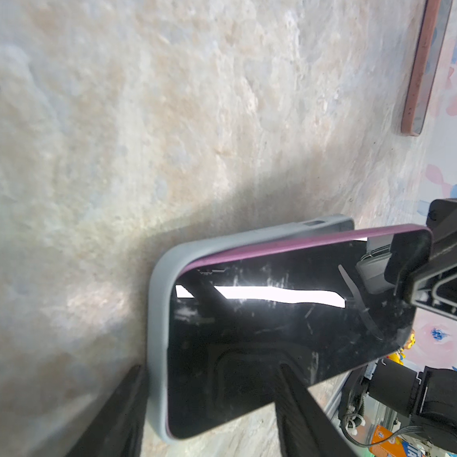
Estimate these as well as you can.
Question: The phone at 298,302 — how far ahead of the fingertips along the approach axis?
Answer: 2.5 cm along the approach axis.

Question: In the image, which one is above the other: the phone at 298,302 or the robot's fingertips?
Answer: In the image, the phone at 298,302 is above the robot's fingertips.

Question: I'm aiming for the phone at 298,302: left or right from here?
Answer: Should be right.

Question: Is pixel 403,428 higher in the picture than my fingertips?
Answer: No.

